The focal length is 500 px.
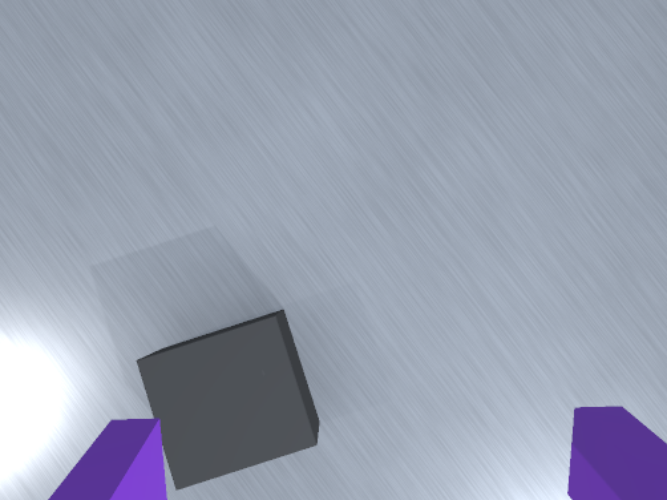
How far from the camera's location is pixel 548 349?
211 mm

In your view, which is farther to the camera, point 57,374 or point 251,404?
point 57,374

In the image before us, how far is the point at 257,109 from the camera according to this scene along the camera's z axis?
215 millimetres

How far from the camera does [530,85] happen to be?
0.705 ft

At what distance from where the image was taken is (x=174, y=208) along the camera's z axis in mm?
214

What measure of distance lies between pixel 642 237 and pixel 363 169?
0.396 ft

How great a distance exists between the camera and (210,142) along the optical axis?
0.705 ft

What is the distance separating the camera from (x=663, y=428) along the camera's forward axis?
209 millimetres

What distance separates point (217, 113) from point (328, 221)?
67mm

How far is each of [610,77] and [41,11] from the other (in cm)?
24.7

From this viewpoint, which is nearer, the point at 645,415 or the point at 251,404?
the point at 251,404

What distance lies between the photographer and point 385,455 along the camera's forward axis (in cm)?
21.0

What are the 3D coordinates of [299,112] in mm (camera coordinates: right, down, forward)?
(-15, -59, 215)

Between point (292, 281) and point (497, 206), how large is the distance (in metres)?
0.092

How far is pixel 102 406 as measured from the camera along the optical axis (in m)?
0.211

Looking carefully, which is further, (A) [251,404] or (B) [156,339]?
(B) [156,339]

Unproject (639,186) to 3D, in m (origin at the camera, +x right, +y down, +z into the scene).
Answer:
(0.129, -0.027, 0.213)
